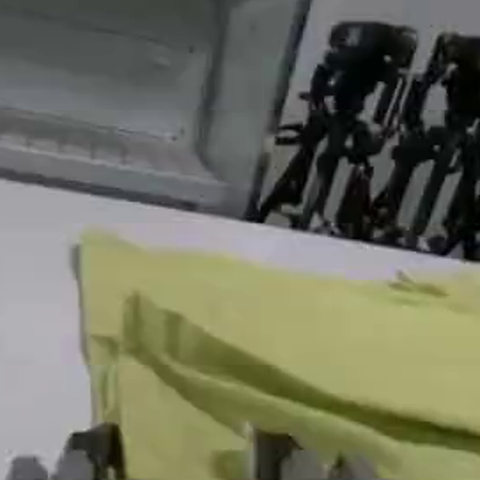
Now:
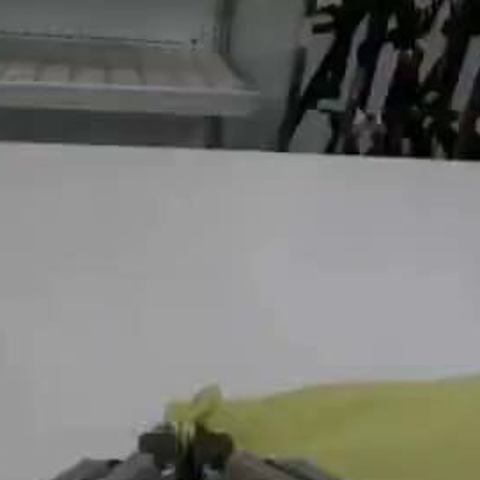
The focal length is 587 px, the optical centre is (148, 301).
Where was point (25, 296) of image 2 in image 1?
[3, 284]
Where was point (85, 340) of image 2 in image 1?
[52, 319]
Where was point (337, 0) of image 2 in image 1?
[303, 120]
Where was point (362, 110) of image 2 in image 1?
[319, 216]
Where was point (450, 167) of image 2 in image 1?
[385, 251]
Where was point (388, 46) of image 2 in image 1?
[344, 161]
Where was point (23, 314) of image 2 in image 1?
[0, 295]
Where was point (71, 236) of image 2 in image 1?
[48, 250]
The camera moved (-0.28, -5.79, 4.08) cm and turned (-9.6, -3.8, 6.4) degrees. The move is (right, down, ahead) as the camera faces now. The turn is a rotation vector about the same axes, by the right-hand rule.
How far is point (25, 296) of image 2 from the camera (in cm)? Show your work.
In image 1: (3, 284)
Lens distortion: small
With the camera's turn undone = (3, 284) rotated by (9.6, 3.8, -6.4) degrees = (35, 200)
Shift in y = 200 - 296 = -96 px
Pixels from centre = 200 - 301 = -101 px
Depth = (focal length × move down - pixels from centre × move ahead) / shift = (587 × (-5.79) - (-101) × 4.08) / (-96) = (-3398.73 - (-412.08)) / (-96) = -2986.65 / (-96) = 31.1 cm
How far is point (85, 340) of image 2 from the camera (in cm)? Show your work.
In image 1: (52, 319)
Lens distortion: small
With the camera's turn undone = (52, 319) rotated by (9.6, 3.8, -6.4) degrees = (88, 229)
Shift in y = 229 - 340 = -111 px
Pixels from centre = 229 - 301 = -72 px
Depth = (focal length × move down - pixels from centre × move ahead) / shift = (587 × (-5.79) - (-72) × 4.08) / (-111) = (-3398.73 - (-293.76)) / (-111) = -3104.97 / (-111) = 28.0 cm
